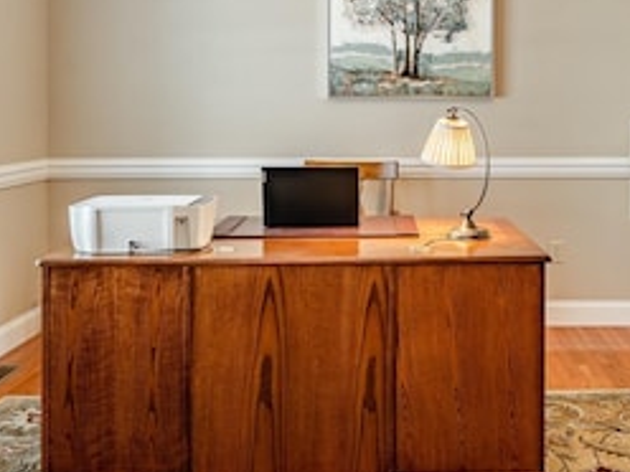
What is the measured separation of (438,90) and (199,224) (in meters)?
2.01

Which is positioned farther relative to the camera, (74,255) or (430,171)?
(430,171)

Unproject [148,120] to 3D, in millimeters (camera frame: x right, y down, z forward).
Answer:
(-886, -646, 4307)

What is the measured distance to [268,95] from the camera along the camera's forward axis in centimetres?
420

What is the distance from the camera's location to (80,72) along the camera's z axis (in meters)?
4.30

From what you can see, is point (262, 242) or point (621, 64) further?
point (621, 64)

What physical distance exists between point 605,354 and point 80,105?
3.03 m

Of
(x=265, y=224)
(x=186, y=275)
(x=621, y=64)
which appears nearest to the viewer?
(x=186, y=275)

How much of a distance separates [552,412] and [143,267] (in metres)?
1.71

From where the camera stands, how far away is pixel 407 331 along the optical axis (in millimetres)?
2372

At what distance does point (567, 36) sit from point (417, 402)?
2.42 metres

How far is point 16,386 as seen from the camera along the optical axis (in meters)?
3.64

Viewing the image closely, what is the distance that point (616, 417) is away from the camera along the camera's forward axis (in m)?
3.03

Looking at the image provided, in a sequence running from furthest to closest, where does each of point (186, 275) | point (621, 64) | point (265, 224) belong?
point (621, 64) > point (265, 224) > point (186, 275)

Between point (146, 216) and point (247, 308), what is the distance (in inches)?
16.3

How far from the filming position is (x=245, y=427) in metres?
2.48

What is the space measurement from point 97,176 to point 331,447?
246 cm

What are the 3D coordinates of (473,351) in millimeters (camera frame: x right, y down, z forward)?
(485, 339, 2359)

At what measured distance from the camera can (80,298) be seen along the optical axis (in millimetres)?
2428

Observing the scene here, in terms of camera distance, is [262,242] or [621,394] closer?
[262,242]

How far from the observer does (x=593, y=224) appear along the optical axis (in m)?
4.10

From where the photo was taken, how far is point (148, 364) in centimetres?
245

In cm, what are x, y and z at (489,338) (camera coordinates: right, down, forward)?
(53, 30, 235)
